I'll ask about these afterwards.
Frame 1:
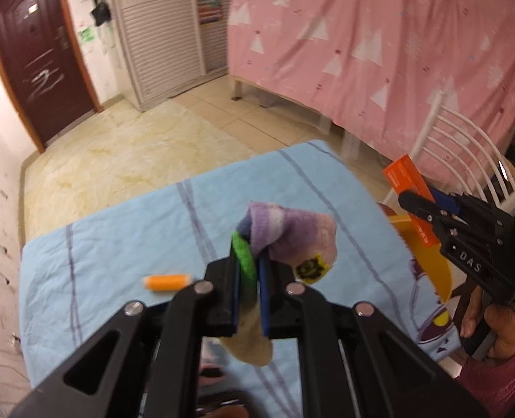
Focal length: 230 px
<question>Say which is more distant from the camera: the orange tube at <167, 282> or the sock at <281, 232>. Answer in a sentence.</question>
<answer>I'd go with the orange tube.</answer>
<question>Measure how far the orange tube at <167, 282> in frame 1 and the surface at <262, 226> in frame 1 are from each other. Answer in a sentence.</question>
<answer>I get 16.7 cm.</answer>
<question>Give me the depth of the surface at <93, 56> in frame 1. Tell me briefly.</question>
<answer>Estimated at 139.9 cm.</answer>
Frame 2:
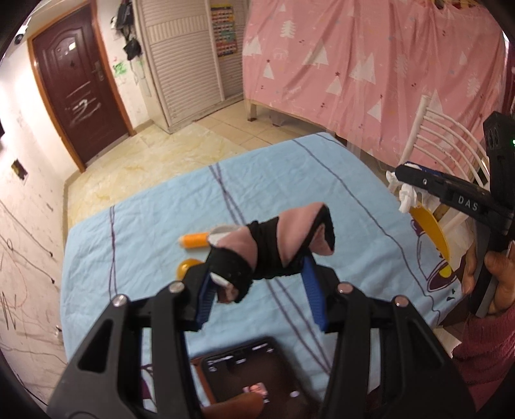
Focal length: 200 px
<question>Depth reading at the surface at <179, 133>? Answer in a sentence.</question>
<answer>Its depth is about 192.1 cm.</answer>
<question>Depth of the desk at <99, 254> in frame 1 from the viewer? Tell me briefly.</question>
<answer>Depth: 24.5 cm.</answer>
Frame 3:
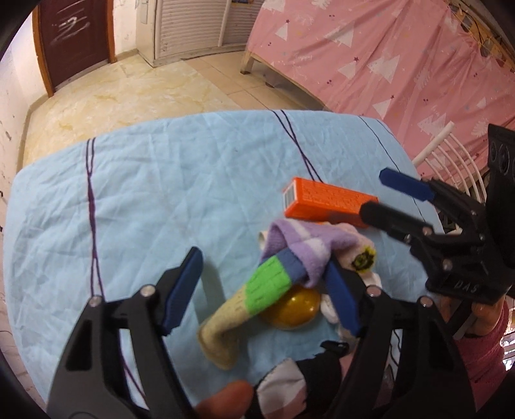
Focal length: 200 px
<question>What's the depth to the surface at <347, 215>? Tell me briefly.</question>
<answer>Estimated at 15.0 cm.</answer>
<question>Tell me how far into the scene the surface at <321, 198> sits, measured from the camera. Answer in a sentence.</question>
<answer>Its depth is about 14.5 cm.</answer>
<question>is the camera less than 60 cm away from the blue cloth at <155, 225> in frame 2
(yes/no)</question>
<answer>yes</answer>
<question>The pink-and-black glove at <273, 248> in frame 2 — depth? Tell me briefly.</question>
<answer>10.2 cm, roughly.</answer>
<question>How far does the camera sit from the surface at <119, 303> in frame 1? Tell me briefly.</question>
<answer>Close to 21.3 cm.</answer>
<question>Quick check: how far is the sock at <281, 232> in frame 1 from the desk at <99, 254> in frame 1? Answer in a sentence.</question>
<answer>My estimate is 26.7 cm.</answer>
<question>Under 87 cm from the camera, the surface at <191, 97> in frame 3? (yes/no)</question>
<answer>no</answer>
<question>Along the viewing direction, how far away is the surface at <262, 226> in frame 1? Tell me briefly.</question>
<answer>Roughly 10.7 cm from the viewpoint.</answer>
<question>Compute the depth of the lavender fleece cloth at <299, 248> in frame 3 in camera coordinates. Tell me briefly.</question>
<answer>10.2 cm from the camera.</answer>
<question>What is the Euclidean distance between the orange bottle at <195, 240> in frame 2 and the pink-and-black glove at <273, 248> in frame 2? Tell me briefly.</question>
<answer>roughly 15.6 cm</answer>
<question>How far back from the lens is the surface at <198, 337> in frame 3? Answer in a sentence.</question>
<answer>Its depth is about 9.0 cm.</answer>
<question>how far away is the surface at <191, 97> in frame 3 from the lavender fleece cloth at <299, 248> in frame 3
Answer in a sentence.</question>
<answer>I get 153.9 cm.</answer>
